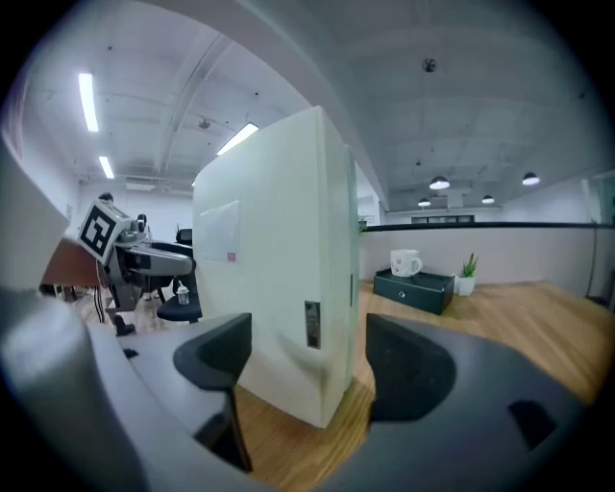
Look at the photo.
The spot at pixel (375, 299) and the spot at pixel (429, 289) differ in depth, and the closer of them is the spot at pixel (429, 289).
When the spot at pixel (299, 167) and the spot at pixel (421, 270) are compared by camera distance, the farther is the spot at pixel (421, 270).
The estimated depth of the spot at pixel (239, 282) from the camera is ten centimetres.
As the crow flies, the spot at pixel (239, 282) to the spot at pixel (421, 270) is sixty-eight centimetres.
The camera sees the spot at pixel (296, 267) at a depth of eight centimetres.
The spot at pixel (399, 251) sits forty-nine centimetres from the camera.
